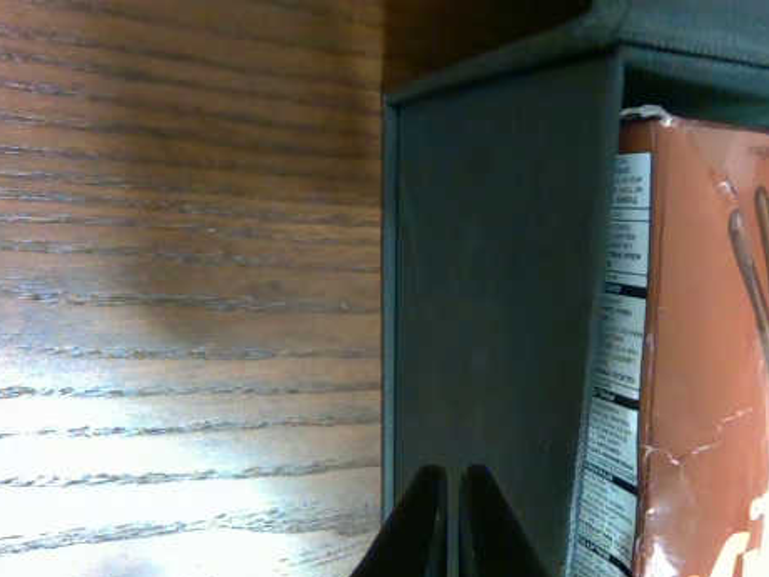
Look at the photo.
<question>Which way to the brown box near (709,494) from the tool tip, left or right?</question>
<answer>Should be right.</answer>
